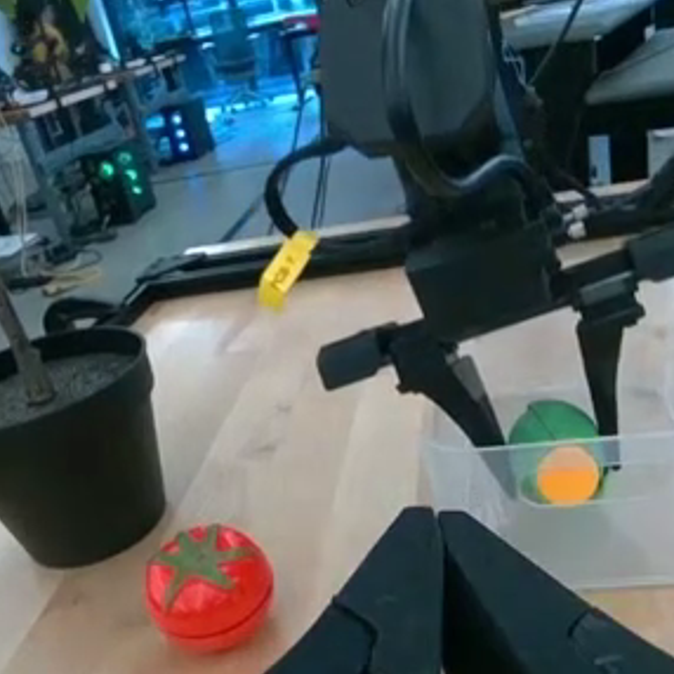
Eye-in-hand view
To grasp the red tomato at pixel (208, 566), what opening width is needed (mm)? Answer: 55
